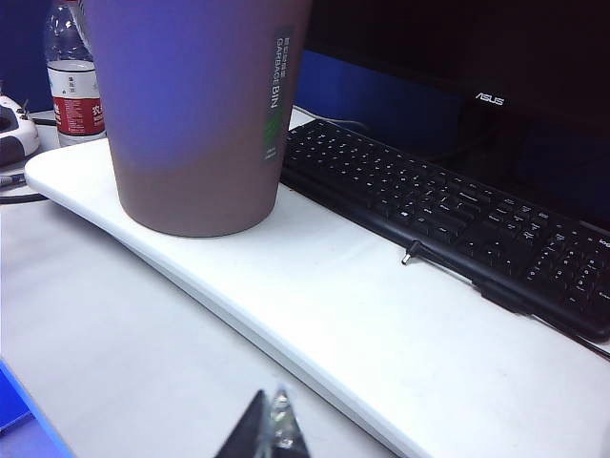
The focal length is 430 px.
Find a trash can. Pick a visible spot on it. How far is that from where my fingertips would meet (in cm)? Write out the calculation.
Where the fingertips would meet: at (269, 396), depth ~ 9.6 cm
Trash can: at (200, 104), depth ~ 34.3 cm
Ahead = object depth - fingertip depth = 34.3 - 9.6 = 24.7 cm
Right of the fingertips ~ -7.8 cm
Down from the fingertips ~ -13.4 cm
Total distance = sqrt(ahead**2 + right**2 + down**2) = sqrt(24.7**2 + (-7.8)**2 + (-13.4)**2) = 29.2 cm
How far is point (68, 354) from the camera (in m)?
0.35
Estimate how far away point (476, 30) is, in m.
0.45
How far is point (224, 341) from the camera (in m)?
0.38
